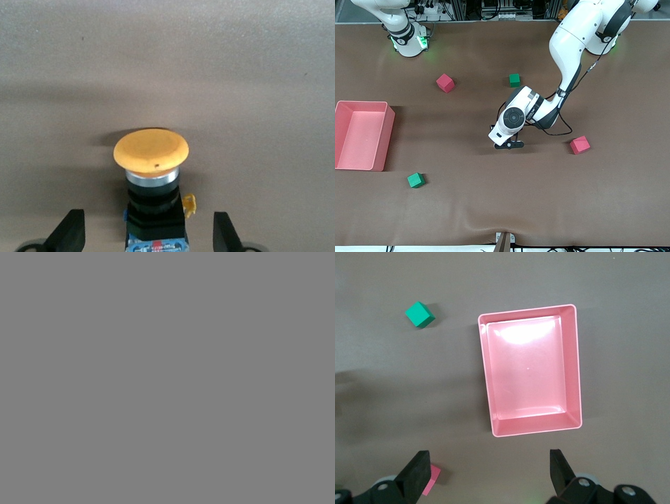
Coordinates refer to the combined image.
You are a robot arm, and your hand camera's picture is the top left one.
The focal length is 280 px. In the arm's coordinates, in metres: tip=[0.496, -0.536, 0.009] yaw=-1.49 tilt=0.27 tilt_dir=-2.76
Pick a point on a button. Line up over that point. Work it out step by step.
Button: pixel (153, 199)
Spot straight below the gripper: (148, 231)
Offset right in the picture ≈ 0.002 m
Offset up in the picture ≈ 0.030 m
Picture right, in the arm's axes = (cos(yaw), sin(yaw)) = (cos(-1.49), sin(-1.49)) = (0.081, -0.997)
Picture up, in the arm's axes = (-sin(yaw), cos(yaw)) = (0.997, 0.081)
Move = offset right × picture right + offset up × picture up = 0.002 × (0.081, -0.997) + 0.030 × (0.997, 0.081) = (0.030, 0.000) m
New position = tip + move = (0.496, -0.536) + (0.030, 0.000) = (0.526, -0.536) m
Distance to move = √(0.030² + 0.000²) = 0.030 m
Lined up before the move (within 0.02 m)? 0.030 ≥ 0.02, so no
